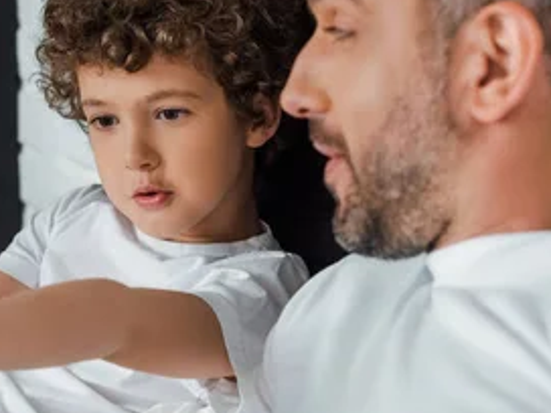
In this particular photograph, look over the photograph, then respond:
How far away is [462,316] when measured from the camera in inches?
38.8

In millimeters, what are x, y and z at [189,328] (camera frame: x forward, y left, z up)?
(1279, 73, -104)

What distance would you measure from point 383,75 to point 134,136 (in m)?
0.44

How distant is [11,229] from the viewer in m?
2.20

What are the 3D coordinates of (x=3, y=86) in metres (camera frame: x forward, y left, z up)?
(2.15, 0.39, 0.17)

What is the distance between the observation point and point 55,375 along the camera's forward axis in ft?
4.80

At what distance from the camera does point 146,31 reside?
1427 mm

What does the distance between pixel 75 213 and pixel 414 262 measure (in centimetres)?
56

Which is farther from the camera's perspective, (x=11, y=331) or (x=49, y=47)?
(x=49, y=47)

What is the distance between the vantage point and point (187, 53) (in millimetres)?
1429

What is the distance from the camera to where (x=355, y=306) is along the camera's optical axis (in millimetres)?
1122

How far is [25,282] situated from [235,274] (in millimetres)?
309

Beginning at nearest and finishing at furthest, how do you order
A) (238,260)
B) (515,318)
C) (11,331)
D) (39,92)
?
(515,318) < (11,331) < (238,260) < (39,92)

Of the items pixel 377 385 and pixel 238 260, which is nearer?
pixel 377 385

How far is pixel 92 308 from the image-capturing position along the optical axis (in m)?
1.19

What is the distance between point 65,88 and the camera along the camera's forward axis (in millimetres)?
1637

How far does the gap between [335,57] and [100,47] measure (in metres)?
0.42

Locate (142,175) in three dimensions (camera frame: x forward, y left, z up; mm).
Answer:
(1421, 124, 30)

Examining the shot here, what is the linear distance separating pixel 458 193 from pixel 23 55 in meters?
1.18

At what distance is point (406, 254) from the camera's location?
1.08 m

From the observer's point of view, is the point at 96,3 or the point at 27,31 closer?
the point at 96,3

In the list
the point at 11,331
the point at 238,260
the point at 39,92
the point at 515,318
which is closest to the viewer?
the point at 515,318

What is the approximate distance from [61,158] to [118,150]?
579 millimetres
